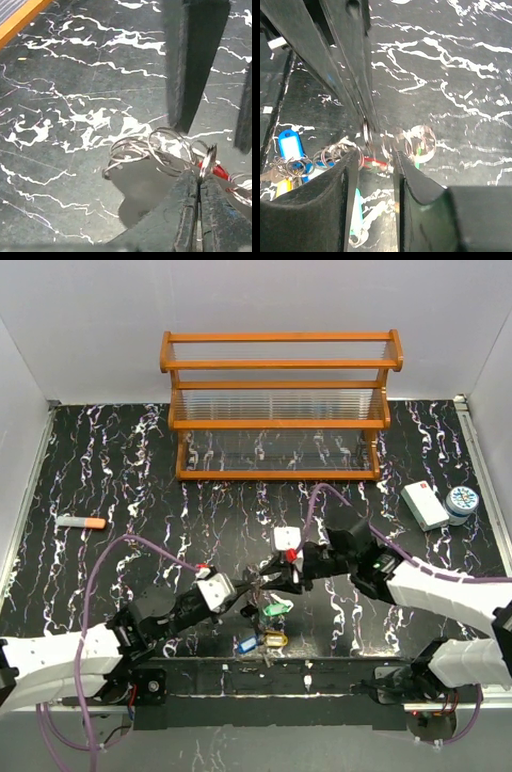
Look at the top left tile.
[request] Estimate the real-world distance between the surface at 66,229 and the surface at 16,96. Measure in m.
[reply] 0.165 m.
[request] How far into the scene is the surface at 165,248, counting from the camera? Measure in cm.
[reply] 7.3 cm.
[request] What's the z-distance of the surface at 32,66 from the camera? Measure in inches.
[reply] 16.4 in.
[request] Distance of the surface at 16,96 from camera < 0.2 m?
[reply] No.
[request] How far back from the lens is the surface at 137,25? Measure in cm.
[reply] 40.5 cm.
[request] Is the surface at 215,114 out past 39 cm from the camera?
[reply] No.
